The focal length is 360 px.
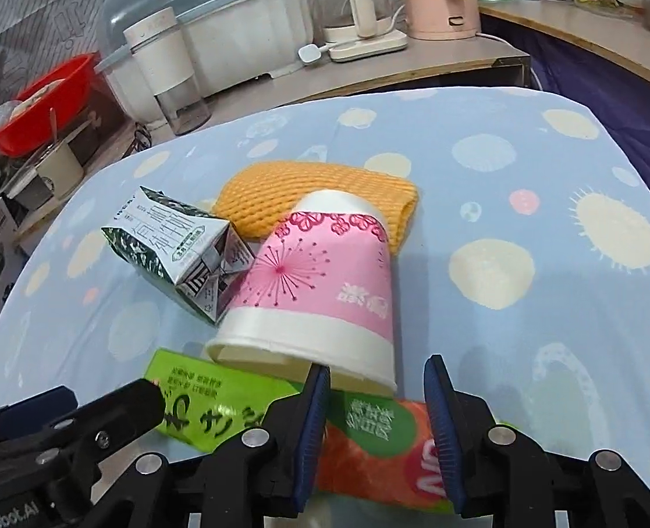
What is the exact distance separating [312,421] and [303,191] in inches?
6.02

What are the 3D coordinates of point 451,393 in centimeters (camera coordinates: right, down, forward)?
(3.4, 3.5, 9.0)

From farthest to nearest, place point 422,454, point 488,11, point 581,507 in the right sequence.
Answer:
point 488,11 → point 422,454 → point 581,507

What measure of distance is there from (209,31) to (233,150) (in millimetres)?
317

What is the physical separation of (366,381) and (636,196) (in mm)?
226

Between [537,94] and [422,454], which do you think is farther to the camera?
[537,94]

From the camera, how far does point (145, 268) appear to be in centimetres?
19.3

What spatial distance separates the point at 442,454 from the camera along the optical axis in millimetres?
81

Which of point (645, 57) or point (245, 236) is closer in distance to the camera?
point (245, 236)

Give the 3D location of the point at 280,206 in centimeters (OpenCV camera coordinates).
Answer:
(-2.7, -3.5, 21.5)

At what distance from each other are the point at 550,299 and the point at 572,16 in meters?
0.637

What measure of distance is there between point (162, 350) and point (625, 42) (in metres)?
0.642

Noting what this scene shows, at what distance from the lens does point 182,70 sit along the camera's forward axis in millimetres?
459

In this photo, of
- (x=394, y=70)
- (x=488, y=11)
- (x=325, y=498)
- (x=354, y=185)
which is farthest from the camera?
(x=488, y=11)

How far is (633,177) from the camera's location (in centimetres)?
19.1

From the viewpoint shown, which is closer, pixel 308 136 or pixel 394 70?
pixel 308 136

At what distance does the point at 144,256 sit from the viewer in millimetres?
191

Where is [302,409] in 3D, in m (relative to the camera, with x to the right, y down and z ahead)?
(-0.007, 0.039, 0.091)

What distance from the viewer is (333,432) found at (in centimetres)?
11.5

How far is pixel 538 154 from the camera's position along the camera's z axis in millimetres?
221

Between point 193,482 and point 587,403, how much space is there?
151 millimetres

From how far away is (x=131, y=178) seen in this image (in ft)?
1.270

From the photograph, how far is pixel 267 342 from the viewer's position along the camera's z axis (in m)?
0.126
